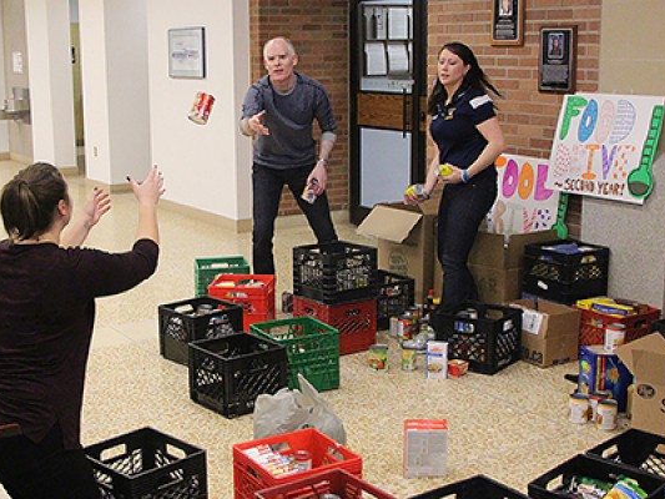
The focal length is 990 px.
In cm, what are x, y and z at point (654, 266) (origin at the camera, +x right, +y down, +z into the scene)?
(167, 9, 516)

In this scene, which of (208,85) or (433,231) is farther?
(208,85)

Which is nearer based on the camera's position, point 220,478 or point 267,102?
point 220,478

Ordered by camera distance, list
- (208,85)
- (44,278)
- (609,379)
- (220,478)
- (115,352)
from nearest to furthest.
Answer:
(44,278)
(220,478)
(609,379)
(115,352)
(208,85)

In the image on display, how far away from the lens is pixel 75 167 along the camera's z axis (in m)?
12.6

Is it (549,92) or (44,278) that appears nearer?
(44,278)

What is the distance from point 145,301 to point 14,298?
3.69 m

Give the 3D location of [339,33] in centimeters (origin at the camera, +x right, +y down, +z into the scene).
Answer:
(7, -189, 866)

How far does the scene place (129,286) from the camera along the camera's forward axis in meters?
2.69

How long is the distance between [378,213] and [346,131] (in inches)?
118

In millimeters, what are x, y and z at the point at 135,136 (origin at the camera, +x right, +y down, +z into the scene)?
(-2184, -1251, 10983)

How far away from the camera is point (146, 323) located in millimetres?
5749

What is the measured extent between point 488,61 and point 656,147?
141 cm

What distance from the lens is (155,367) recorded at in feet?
16.2

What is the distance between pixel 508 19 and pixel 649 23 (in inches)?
41.8

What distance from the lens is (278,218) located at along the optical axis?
28.6 ft

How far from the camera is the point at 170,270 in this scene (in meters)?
7.11

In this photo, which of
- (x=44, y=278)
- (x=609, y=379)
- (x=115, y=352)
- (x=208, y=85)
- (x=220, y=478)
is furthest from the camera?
(x=208, y=85)

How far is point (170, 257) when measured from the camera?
753 cm

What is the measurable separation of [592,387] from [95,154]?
8101 mm

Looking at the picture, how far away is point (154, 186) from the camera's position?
2972 mm

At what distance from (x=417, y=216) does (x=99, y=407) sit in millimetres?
2217

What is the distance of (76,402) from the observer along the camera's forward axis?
2.67 m
